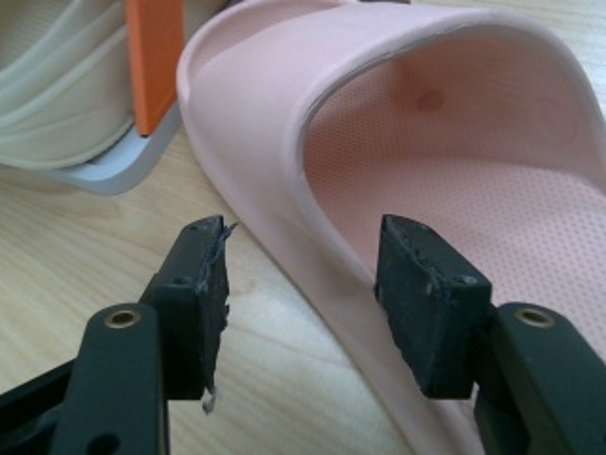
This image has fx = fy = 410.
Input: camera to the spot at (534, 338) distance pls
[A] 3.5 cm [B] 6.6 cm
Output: [B] 6.6 cm
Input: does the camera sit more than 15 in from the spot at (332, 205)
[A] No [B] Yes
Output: [A] No
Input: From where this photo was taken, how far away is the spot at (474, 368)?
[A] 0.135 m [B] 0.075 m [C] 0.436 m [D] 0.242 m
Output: [B] 0.075 m
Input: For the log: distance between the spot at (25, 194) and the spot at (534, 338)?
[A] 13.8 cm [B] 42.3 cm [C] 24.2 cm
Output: [C] 24.2 cm
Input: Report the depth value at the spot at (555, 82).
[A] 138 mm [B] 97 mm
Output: [A] 138 mm
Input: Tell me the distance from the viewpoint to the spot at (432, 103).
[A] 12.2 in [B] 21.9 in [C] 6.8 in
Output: [C] 6.8 in
